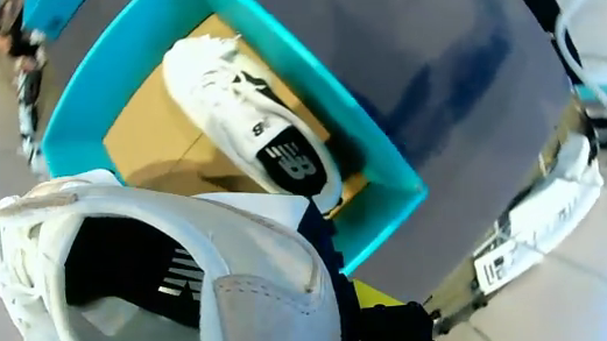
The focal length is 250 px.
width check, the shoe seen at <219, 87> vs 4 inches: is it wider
No.
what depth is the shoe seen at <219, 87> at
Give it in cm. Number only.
22.3
